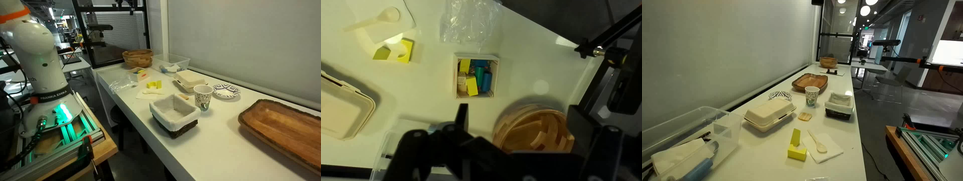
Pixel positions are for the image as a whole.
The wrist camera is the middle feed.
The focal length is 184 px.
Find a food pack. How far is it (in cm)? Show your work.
Location: (341, 111)
Edge pixels: (325, 134), (350, 84)
Span in the image = sqrt((350 - 325)^2 + (134 - 84)^2) = 56 px
Physical span: about 14.2 cm
Depth = focal length * physical span / span in the image = 184 * 14.2 / 56 = 46.7 cm
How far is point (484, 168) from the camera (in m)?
0.081
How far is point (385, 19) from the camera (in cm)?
49.0
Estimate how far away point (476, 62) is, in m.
0.599
